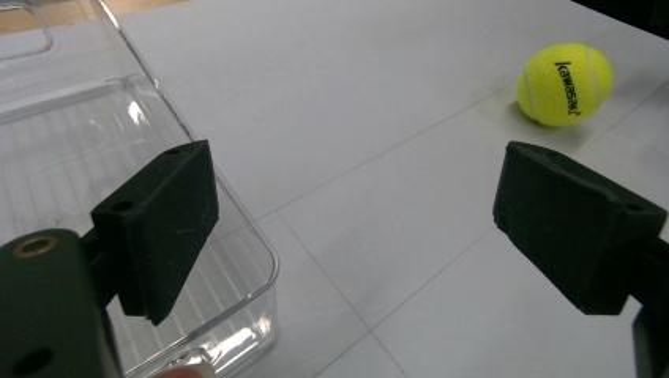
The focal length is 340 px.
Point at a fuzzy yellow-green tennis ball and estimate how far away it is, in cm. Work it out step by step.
Pixel: (565, 81)
Edges: (565, 43), (565, 125)
Size in pixels = 125 − 43 = 82 px
True size ≈ 6.4 cm
Distance from the camera = focal length × true size ÷ size in pixels = 340 × 6.4 ÷ 82 = 26.5 cm
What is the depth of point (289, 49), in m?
0.336
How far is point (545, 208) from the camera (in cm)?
8.0
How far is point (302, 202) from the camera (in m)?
0.221
